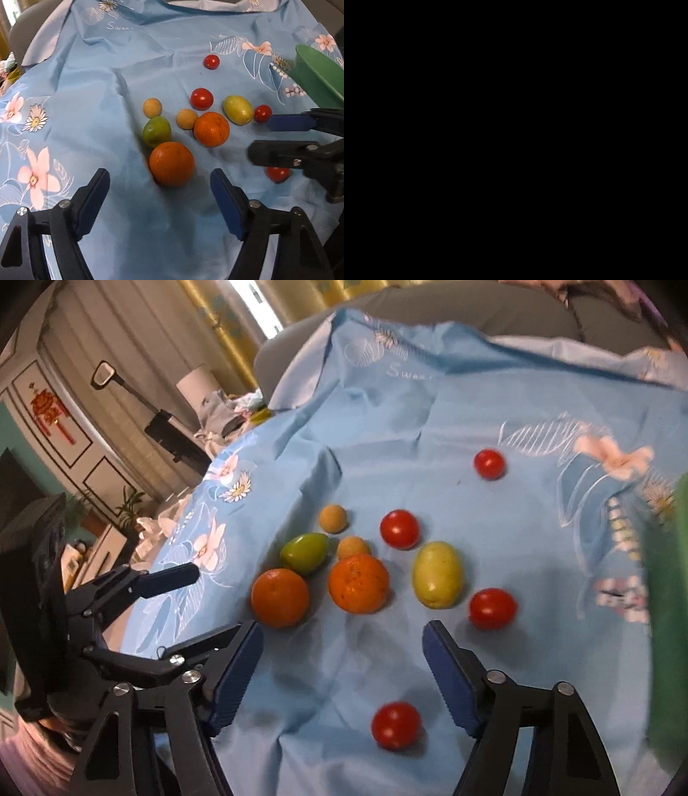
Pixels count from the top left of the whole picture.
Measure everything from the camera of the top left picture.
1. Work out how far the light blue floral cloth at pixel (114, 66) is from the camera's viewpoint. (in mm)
239 mm.
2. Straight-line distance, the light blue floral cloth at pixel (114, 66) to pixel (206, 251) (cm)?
27.8 cm.
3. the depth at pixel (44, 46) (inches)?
12.8 in.
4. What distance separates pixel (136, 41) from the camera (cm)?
27.7 cm.
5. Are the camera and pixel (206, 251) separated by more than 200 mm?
No.
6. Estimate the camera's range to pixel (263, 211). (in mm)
70 mm.
